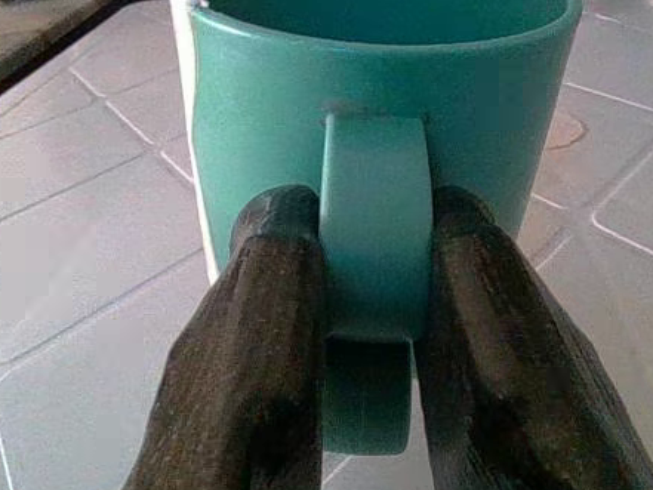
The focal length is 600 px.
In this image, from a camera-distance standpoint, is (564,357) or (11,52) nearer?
(564,357)

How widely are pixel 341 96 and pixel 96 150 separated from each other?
11.38 inches

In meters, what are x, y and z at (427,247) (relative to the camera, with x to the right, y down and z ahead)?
(0.013, 0.000, 0.078)

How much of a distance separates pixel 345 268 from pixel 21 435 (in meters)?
0.15

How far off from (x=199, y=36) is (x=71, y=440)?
136mm

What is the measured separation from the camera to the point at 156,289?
0.23 metres

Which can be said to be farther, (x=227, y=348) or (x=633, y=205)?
(x=633, y=205)

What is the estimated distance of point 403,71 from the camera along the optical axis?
88mm

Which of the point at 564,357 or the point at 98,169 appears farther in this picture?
the point at 98,169

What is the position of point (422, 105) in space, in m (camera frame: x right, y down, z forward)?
(0.015, -0.022, 0.092)

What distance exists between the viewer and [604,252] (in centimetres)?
22.3

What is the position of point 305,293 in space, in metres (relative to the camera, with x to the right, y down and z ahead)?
(-0.002, 0.005, 0.069)

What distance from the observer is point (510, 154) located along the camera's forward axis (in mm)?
111

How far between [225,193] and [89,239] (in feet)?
0.57

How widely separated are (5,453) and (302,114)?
15.1 centimetres

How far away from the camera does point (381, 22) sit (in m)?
0.17

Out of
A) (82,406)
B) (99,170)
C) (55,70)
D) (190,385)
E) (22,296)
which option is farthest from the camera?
(55,70)

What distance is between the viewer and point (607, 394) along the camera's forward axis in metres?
0.06

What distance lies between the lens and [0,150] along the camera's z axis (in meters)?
0.36

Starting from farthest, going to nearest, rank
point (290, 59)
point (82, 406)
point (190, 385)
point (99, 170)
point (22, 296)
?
point (99, 170) → point (22, 296) → point (82, 406) → point (290, 59) → point (190, 385)

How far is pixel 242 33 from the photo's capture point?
0.307ft

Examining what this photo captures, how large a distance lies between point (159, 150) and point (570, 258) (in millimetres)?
223

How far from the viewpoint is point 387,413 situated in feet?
0.30
